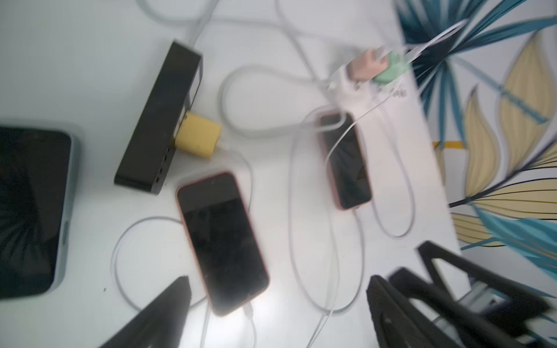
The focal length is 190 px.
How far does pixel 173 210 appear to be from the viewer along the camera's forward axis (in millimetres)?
232

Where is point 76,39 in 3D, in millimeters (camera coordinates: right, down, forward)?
(-227, -141, 219)

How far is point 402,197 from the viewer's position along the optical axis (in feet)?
1.215

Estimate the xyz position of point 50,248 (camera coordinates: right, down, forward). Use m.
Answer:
(-0.212, 0.066, 0.181)

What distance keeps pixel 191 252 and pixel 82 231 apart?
0.107 meters

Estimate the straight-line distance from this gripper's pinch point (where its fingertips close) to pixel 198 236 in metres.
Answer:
0.161

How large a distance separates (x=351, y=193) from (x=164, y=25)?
34.8 cm

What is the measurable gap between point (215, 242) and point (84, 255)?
12.7cm

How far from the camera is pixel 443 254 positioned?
0.565 feet

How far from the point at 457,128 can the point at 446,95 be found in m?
0.072

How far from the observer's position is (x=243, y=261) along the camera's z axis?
0.788 feet

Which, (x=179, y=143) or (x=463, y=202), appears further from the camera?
(x=463, y=202)

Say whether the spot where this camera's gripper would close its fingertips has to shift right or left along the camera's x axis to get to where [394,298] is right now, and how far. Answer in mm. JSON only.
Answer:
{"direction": "right", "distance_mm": 45}

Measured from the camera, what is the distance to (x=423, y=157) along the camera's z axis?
1.340 ft

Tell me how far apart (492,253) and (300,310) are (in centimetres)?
44.6

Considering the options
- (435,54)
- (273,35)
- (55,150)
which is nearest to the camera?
(55,150)

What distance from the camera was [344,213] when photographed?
0.317 m

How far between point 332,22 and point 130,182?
0.408 meters

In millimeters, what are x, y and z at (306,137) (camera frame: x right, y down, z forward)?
(45, -52, 310)

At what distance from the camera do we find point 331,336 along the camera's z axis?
0.920ft

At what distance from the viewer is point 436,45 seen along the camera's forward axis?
1.392ft

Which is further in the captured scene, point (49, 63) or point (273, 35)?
point (273, 35)

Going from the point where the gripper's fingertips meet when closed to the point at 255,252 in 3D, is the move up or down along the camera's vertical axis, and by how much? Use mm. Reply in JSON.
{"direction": "down", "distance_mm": 44}

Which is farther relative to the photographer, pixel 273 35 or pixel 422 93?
pixel 422 93

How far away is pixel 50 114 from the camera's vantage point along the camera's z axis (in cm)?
20.2

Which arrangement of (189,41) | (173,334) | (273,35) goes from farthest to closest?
(273,35)
(189,41)
(173,334)

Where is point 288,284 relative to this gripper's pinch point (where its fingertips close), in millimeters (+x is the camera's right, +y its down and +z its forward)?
(14, 93, 173)
